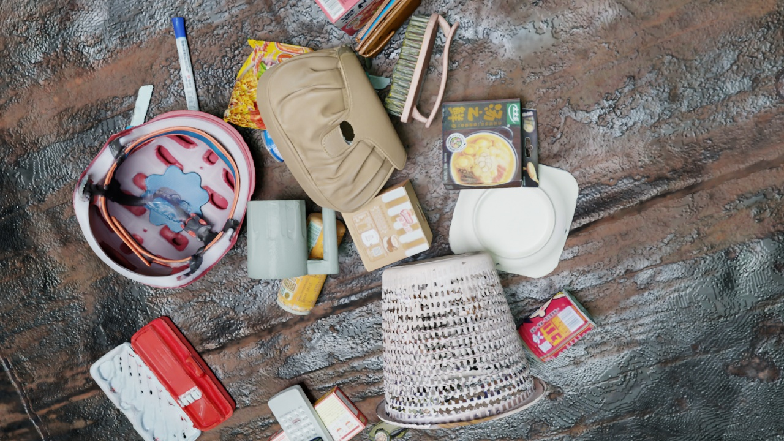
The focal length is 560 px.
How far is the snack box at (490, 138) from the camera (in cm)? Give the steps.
Opposite edges: (442, 144), (538, 144)
Physical size across the view ≈ 12.8 cm
Size in the image = 538 − 442 = 96 px
Distance = focal length × physical size ÷ size in the image = 560 × 12.8 ÷ 96 = 74.7 cm
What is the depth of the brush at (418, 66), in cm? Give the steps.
Opposite edges: (438, 14), (407, 122)
Physical size across the view ≈ 15.0 cm
Size in the image = √((438 − 407)² + (122 − 14)²) = 112 px
Distance = focal length × physical size ÷ size in the image = 560 × 15.0 ÷ 112 = 75.0 cm
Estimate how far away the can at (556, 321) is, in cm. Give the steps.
Opposite edges: (527, 349), (582, 305)
Physical size across the view ≈ 9.8 cm
Size in the image = √((582 − 527)² + (349 − 305)²) = 70 px
Distance = focal length × physical size ÷ size in the image = 560 × 9.8 ÷ 70 = 78.4 cm
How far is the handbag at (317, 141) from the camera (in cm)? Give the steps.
Opposite edges: (291, 58), (368, 202)
Physical size across the view ≈ 20.5 cm
Size in the image = √((368 − 291)² + (202 − 58)²) = 163 px
Distance = focal length × physical size ÷ size in the image = 560 × 20.5 ÷ 163 = 70.4 cm
